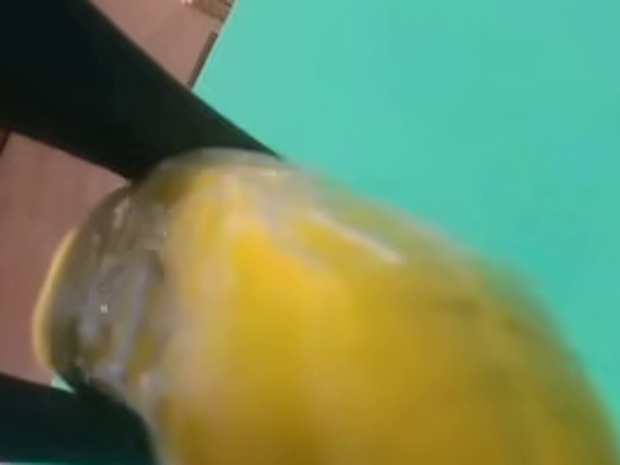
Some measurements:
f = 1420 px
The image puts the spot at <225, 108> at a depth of 66.2 cm.
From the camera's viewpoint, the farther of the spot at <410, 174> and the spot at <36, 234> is the spot at <36, 234>.
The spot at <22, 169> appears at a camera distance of 352.1 cm.
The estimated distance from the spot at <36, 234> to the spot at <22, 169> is 33.6 cm.
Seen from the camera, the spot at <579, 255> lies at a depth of 41.6 cm.
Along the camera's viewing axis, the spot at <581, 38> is 45.4 cm out.
